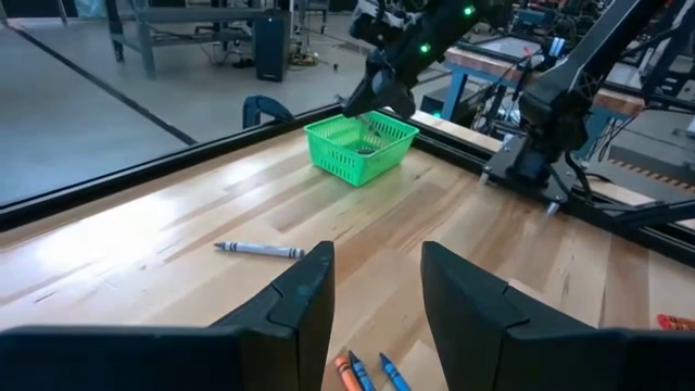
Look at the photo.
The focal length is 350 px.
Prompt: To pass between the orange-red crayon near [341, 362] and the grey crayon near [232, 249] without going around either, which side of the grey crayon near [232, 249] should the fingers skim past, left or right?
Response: right

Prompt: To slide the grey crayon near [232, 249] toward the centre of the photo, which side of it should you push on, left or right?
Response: left

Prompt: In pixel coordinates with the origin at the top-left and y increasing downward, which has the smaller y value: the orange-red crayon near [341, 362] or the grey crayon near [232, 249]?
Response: the grey crayon

